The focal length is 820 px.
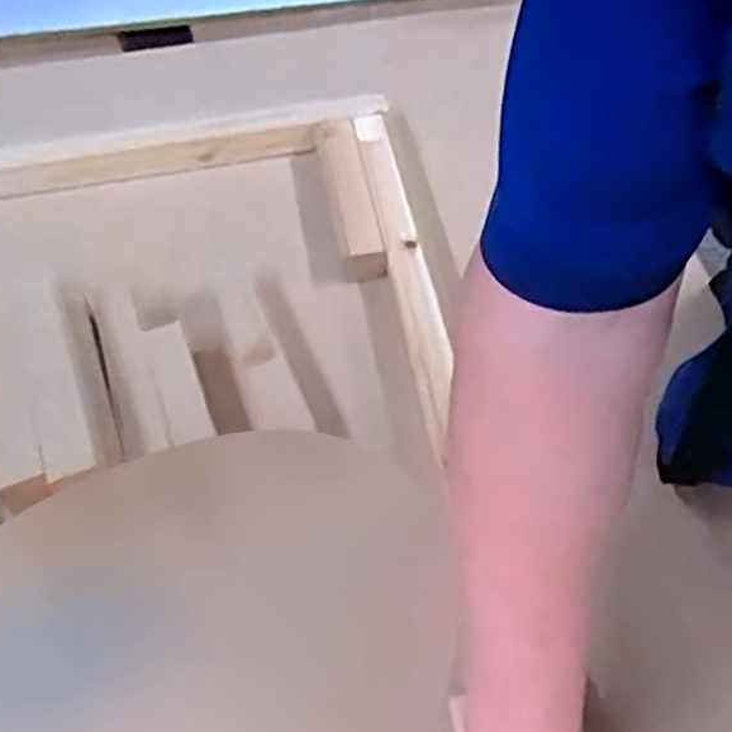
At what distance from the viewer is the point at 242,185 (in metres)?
0.816

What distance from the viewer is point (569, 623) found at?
36.1 cm

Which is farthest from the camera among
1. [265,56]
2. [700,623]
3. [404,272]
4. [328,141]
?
[265,56]

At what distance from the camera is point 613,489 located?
0.342 meters

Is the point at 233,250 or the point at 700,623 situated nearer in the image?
the point at 700,623

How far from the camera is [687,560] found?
54.4 centimetres

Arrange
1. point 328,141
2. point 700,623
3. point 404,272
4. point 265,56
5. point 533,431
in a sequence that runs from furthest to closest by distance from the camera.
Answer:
1. point 265,56
2. point 328,141
3. point 404,272
4. point 700,623
5. point 533,431

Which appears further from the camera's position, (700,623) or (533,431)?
(700,623)

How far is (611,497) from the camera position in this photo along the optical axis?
0.343 m

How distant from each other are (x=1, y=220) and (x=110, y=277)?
0.142 meters

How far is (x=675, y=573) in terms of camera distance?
0.539m

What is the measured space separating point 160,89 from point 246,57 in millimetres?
107

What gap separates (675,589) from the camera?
1.749 feet

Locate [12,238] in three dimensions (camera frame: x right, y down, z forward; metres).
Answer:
(-0.317, -0.115, 0.764)

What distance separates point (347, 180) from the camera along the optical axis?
762 mm

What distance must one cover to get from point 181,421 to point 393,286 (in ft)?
0.678

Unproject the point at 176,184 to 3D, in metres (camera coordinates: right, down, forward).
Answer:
(-0.184, -0.177, 0.815)

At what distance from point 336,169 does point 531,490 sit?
50.6 centimetres

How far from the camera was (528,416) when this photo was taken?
1.071 feet

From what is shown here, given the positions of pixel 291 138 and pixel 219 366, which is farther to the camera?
pixel 291 138

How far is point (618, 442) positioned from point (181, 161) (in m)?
0.609

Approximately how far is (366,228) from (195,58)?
1.374ft

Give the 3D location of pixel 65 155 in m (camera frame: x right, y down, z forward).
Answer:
(-0.290, -0.204, 0.817)
